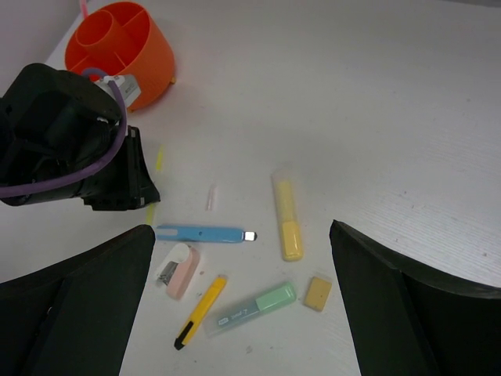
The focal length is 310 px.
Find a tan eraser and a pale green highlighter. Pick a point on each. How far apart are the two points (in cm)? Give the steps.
Tan eraser: pixel (318, 292), depth ≈ 35.4 cm
Pale green highlighter: pixel (252, 308), depth ≈ 36.8 cm
Difference across the image ≈ 7.9 cm
Depth difference = 36.8 − 35.4 = 1.4 cm
Straight-line distance = √(difference across the image² + depth difference²) = √(7.9² + 1.4²) = 8.0 cm
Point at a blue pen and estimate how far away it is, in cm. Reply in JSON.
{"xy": [205, 233], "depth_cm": 41.1}
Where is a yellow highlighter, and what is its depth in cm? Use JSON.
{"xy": [287, 218], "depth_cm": 39.0}
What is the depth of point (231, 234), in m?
0.40
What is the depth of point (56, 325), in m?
0.08
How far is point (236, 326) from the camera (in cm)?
37.0
